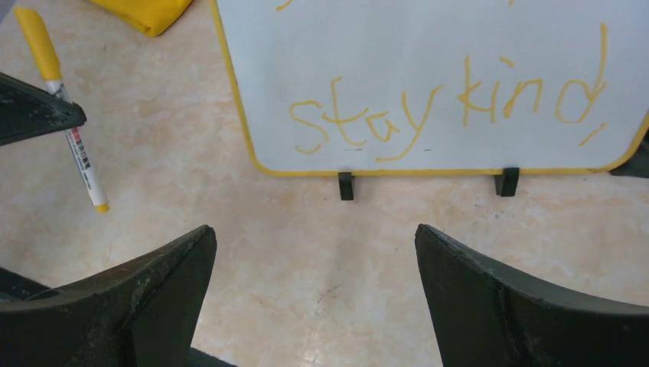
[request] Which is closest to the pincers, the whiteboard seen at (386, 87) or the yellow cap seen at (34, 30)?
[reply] whiteboard
